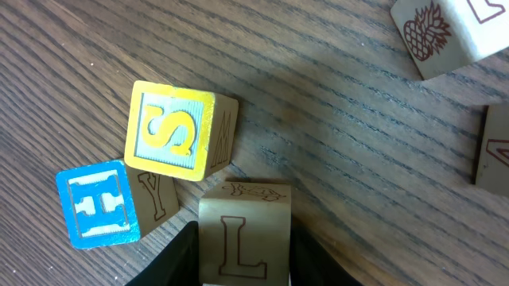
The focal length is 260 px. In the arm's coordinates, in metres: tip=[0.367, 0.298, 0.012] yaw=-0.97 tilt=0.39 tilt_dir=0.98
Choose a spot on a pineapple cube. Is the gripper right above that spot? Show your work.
Pineapple cube: pixel (445, 32)
Spot straight below the gripper: (251, 236)
Offset right in the picture ≈ 0.058 m
Offset up in the picture ≈ 0.067 m
Picture right, in the arm's axes = (cos(yaw), sin(yaw)) = (cos(-0.97), sin(-0.97)) = (0.565, -0.825)
Picture up, in the arm's axes = (-sin(yaw), cos(yaw)) = (0.825, 0.565)
Move = offset right * picture right + offset up * picture up = 0.058 * (0.565, -0.825) + 0.067 * (0.825, 0.565) = (0.088, -0.010) m
Target = tip + move = (0.367, 0.298) + (0.088, -0.010) = (0.455, 0.288) m
Distance to move = sqrt(0.088^2 + (-0.010)^2) = 0.089 m
Lined up (within 0.02 m)? 0.089 >= 0.02, so no
